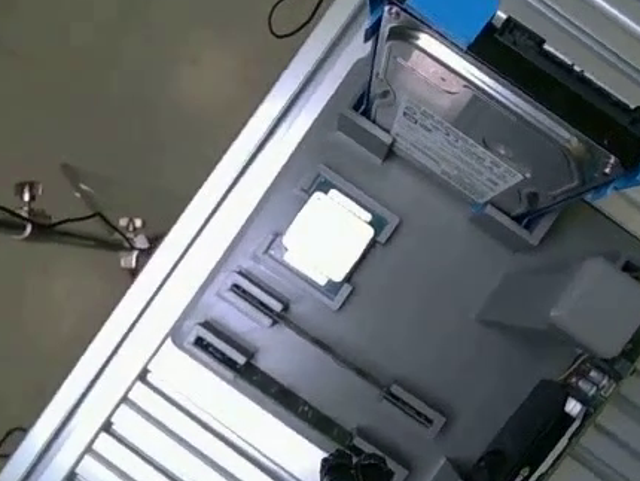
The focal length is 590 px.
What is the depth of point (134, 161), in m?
1.209
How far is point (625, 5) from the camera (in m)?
0.344
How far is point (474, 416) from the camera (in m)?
0.340
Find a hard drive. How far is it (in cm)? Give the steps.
Pixel: (497, 118)
Opposite edges: (379, 32), (597, 185)
Apparent size = sqrt((597 - 379)**2 + (185 - 32)**2) = 266 px
Real size ~ 9.9 cm
Distance = focal length * real size / apparent size = 590 * 9.9 / 266 = 22.0 cm
